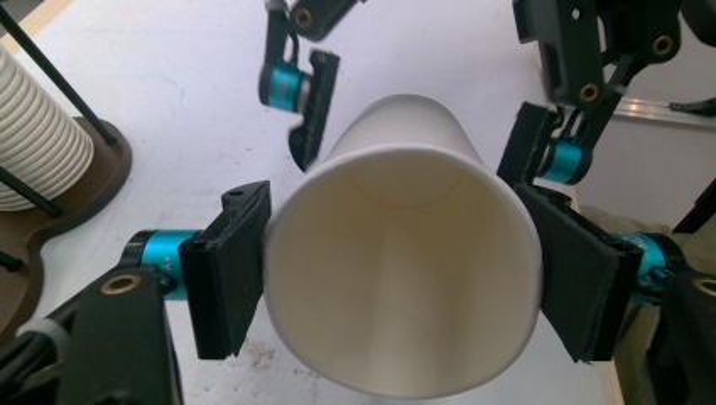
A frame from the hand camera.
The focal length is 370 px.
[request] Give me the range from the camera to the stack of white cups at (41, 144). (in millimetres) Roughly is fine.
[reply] 226 mm
